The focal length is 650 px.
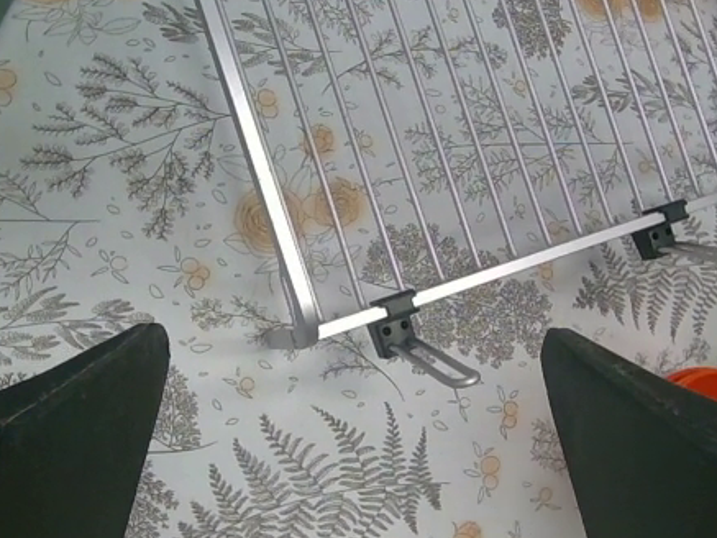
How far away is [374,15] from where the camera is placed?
39.8cm

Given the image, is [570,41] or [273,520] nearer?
[273,520]

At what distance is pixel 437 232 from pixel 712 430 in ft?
1.027

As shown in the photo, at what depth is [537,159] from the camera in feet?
1.382

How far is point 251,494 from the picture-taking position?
34.9 centimetres

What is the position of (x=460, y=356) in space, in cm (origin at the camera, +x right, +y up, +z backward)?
(6.2, -5.3, -39.2)

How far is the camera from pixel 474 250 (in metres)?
0.398

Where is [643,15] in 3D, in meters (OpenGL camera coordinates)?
(0.207, 0.183, -0.460)

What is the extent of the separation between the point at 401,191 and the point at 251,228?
9.4cm

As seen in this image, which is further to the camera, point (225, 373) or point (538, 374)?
point (538, 374)

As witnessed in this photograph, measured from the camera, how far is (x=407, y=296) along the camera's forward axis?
30.7 cm

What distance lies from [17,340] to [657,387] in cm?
31.2

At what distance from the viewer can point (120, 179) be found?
0.345 metres

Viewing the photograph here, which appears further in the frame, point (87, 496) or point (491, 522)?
point (491, 522)

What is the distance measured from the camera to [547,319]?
16.21 inches

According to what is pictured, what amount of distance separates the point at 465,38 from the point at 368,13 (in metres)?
0.066

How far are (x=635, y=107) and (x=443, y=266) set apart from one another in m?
0.190

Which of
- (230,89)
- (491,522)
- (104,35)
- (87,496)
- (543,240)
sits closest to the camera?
(87,496)

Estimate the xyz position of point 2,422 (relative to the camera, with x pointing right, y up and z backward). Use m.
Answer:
(-0.049, -0.021, -0.088)

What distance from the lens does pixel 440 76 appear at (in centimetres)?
40.7

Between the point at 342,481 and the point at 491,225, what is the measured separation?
0.589 ft

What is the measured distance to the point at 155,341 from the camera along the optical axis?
14.5 centimetres

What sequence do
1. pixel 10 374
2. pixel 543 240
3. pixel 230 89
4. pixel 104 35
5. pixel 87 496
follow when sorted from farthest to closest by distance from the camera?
pixel 543 240
pixel 104 35
pixel 10 374
pixel 230 89
pixel 87 496
